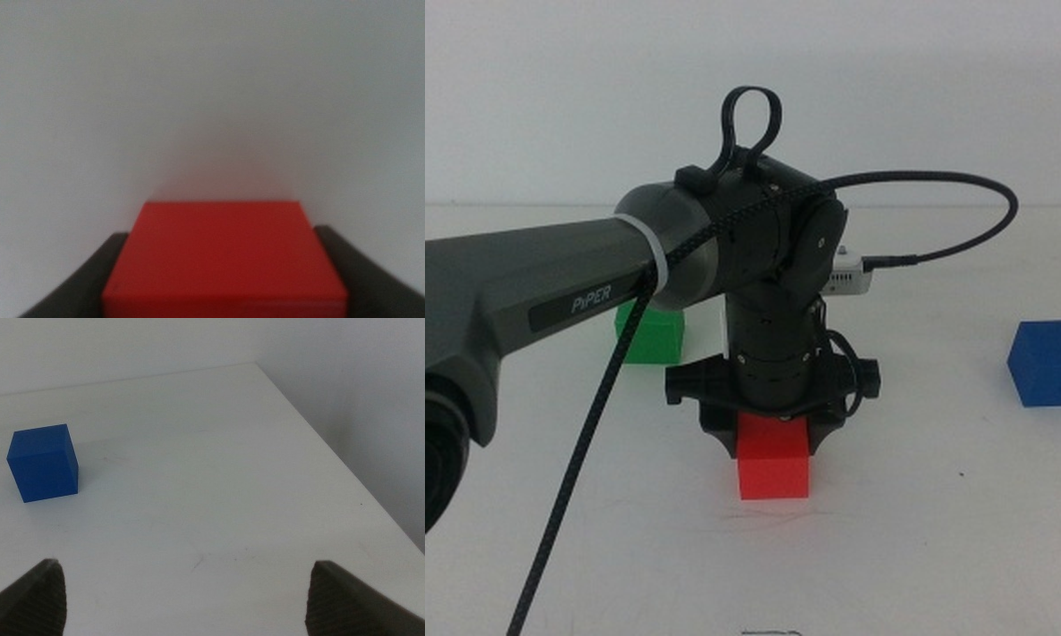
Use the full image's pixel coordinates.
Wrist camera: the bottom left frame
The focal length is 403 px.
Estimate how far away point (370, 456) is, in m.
0.589
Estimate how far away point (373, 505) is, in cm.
34.0
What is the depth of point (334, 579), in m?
0.102
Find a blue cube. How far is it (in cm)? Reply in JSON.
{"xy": [43, 463], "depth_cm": 36.3}
